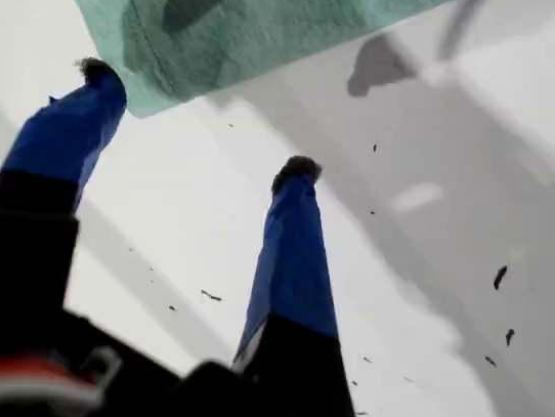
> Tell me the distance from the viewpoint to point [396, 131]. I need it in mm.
139 mm.
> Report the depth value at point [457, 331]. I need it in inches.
7.2 in.
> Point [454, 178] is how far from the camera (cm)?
14.2 cm.
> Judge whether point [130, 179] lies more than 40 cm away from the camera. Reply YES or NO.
NO.
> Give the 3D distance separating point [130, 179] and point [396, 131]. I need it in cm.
10.3 cm.
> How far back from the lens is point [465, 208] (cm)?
14.7 cm.
